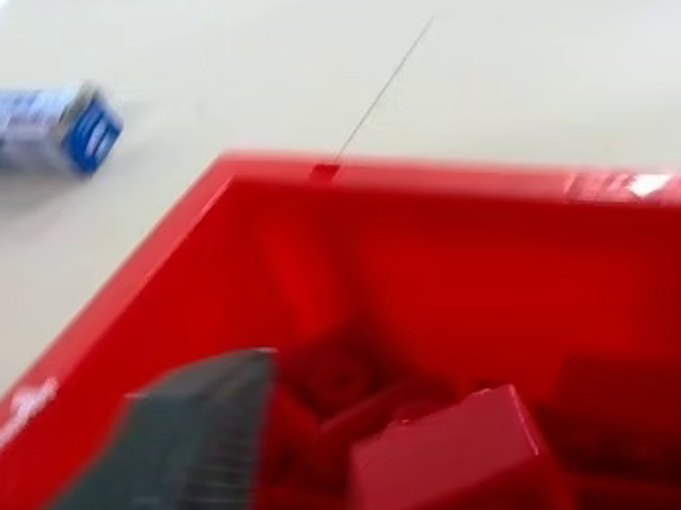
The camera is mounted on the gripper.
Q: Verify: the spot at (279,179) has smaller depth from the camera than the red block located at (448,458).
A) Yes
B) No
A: B
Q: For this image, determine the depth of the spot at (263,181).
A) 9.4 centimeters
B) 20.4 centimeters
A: B
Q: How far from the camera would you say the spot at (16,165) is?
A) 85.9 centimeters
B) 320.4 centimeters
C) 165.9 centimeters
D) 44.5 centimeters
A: D
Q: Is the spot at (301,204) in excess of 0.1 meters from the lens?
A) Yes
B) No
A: A
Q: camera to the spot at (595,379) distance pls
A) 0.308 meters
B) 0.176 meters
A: B
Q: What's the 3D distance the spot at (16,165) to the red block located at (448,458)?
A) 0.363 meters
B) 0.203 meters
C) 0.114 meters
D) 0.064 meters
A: A
